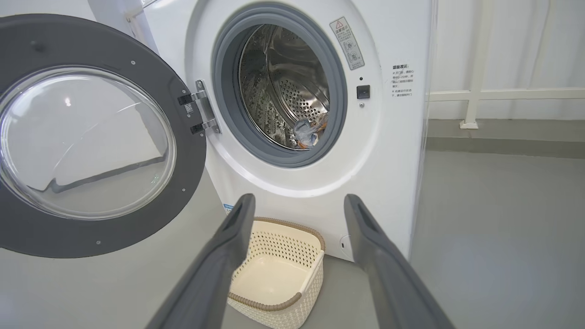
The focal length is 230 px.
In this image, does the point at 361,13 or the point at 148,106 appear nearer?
the point at 361,13

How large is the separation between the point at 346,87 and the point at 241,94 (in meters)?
0.322

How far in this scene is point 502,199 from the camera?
0.716 meters

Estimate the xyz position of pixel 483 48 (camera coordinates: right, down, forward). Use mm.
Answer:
(785, -486, 879)

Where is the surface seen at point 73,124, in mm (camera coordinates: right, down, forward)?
(-404, -76, 390)

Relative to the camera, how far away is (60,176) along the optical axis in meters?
0.389

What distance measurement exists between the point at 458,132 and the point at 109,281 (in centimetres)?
150.4

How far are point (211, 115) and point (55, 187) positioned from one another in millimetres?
344

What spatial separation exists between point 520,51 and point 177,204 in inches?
54.32

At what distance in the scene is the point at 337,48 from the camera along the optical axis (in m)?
0.372

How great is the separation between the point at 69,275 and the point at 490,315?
127.6 centimetres

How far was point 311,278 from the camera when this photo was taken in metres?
0.440

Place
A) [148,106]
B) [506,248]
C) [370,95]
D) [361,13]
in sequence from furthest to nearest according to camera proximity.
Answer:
[506,248], [148,106], [370,95], [361,13]

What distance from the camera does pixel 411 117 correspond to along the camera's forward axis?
1.167 ft

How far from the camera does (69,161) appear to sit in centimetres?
39.6

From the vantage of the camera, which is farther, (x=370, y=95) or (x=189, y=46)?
(x=189, y=46)

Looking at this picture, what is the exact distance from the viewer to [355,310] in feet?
1.643

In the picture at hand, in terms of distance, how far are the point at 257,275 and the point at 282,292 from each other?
10.6 centimetres

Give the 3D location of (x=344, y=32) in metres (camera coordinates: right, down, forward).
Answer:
(0.083, -0.215, 0.354)

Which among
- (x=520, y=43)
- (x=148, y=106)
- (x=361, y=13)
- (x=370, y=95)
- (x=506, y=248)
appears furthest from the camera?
(x=520, y=43)

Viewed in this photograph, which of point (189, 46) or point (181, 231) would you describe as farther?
point (181, 231)

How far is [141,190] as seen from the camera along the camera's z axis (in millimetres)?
496

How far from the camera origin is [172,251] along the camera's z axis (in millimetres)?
793
